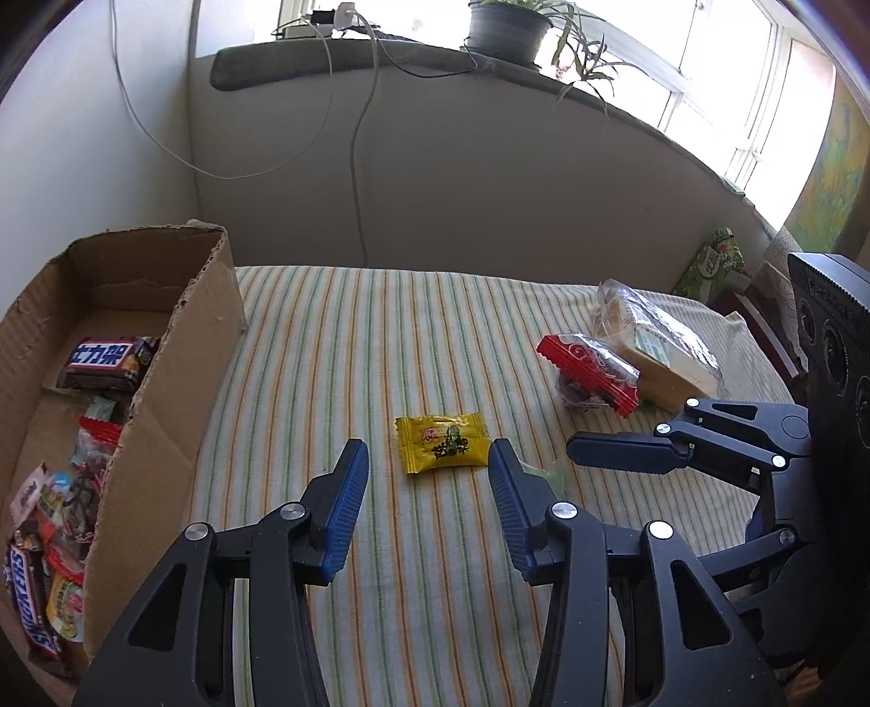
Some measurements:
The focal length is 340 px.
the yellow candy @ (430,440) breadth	2.4 centimeters
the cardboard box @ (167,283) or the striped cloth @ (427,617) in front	The striped cloth
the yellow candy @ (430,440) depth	14.8 centimeters
